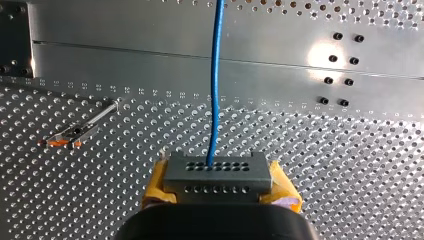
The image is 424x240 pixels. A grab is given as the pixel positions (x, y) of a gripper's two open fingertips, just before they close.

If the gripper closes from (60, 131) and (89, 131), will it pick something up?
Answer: No

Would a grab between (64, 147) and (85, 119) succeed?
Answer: Yes

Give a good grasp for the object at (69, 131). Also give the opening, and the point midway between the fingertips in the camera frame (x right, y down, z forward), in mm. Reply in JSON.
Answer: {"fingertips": [[73, 119], [76, 147]], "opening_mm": 30, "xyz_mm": [-144, 6, 314]}

